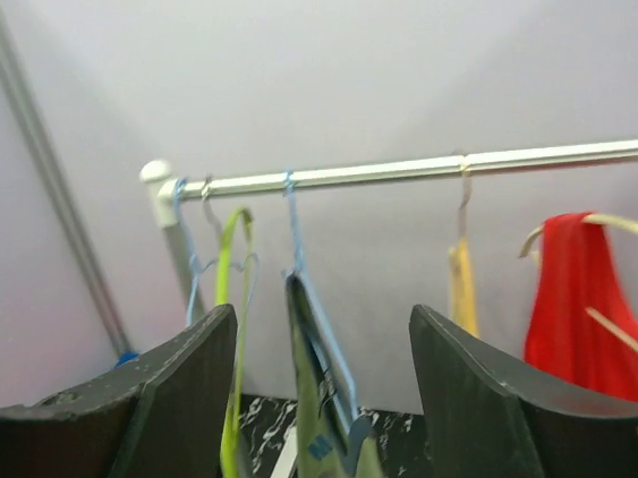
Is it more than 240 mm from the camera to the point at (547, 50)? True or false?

True.

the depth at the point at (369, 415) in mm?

~840 mm.

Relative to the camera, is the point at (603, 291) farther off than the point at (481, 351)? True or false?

True.

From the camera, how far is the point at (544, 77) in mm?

~541 mm.

